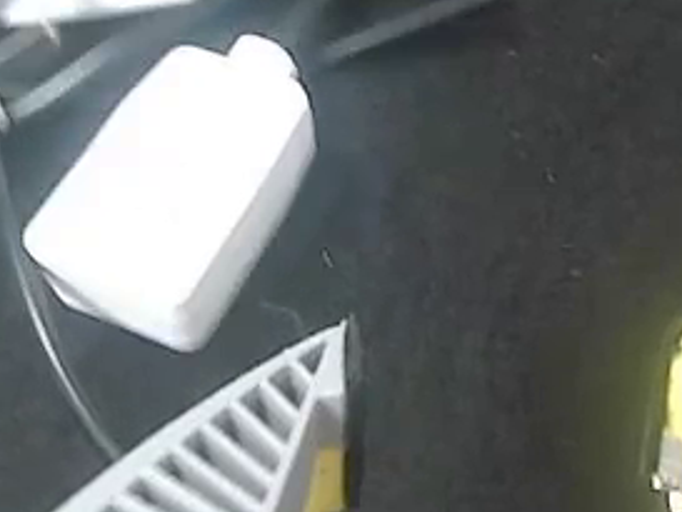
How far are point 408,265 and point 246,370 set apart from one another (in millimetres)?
33

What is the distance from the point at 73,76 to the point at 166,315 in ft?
0.195

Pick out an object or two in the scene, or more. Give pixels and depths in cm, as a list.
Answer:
- white outlet socket (173, 193): 19.1 cm

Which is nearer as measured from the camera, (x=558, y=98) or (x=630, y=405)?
(x=630, y=405)

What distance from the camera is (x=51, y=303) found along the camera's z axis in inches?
8.10

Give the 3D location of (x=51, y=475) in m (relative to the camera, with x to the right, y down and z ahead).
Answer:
(-0.046, 0.035, 0.192)

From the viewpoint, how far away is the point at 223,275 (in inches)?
7.57

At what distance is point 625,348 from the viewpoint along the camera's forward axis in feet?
0.630

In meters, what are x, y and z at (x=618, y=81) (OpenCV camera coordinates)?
(0.054, -0.034, 0.218)

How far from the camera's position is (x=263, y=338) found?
200 millimetres

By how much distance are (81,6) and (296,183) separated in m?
0.055

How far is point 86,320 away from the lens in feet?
0.669

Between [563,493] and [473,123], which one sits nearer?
[563,493]

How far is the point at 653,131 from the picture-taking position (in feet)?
0.695

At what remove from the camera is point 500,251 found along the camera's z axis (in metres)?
0.203

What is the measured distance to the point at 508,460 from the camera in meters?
0.186

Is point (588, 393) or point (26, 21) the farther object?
point (26, 21)

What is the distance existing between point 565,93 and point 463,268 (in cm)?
4.4
